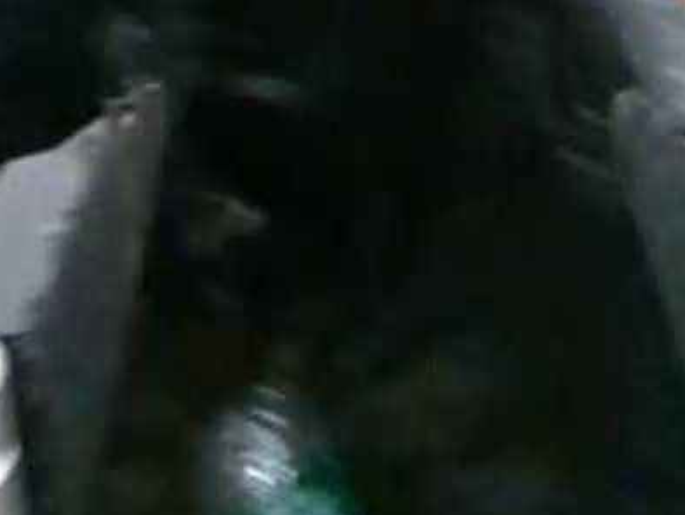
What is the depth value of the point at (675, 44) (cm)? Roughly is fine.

Around 16 cm.

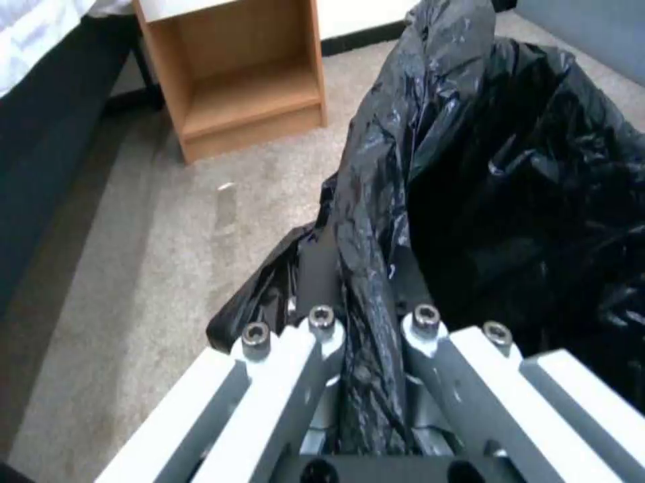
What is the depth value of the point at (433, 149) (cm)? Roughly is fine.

Around 13 cm.

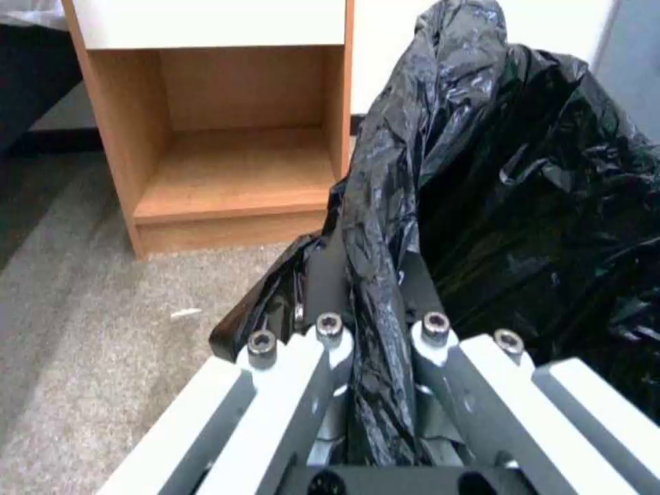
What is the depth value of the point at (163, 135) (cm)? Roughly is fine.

Around 76 cm.

